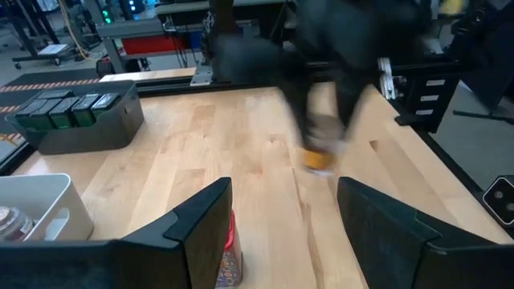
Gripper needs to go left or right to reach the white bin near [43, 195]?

left

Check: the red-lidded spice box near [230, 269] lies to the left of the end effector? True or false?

true

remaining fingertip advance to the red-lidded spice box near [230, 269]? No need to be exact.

101 millimetres

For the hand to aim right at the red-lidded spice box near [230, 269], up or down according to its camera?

down

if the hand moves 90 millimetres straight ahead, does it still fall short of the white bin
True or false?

true

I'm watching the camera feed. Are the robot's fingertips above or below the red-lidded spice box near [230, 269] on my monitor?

above

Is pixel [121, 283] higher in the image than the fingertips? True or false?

false

